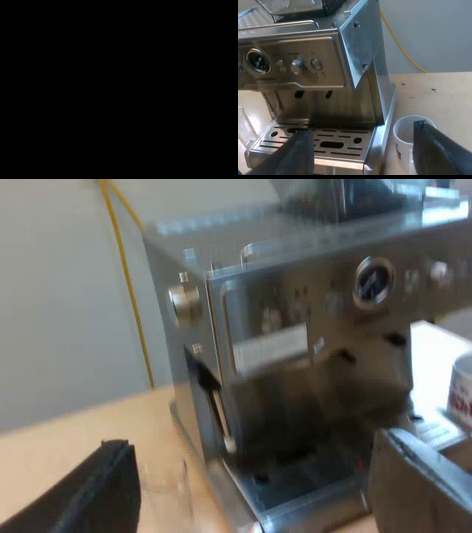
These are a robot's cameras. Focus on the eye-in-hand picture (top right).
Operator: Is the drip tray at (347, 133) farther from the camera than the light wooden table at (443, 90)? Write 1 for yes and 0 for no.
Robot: 0
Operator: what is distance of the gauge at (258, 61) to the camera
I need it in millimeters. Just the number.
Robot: 373
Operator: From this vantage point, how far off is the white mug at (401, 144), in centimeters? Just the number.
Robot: 42.6
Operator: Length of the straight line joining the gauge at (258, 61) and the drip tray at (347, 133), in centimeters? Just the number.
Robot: 25.1
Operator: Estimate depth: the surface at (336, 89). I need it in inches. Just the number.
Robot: 14.1
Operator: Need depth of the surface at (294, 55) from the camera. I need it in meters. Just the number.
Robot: 0.342
